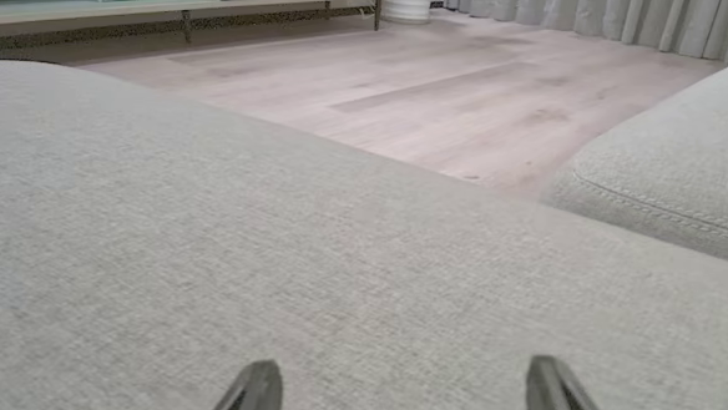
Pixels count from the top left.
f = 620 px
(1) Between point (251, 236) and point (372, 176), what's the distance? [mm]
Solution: 91 mm
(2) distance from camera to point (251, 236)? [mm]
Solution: 210 mm, roughly.
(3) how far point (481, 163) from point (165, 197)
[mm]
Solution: About 1299 mm, straight-line.
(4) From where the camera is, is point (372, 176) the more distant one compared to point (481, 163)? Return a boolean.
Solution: False
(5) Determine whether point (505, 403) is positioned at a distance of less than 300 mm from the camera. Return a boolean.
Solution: True
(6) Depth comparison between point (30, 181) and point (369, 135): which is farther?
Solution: Probably point (369, 135).
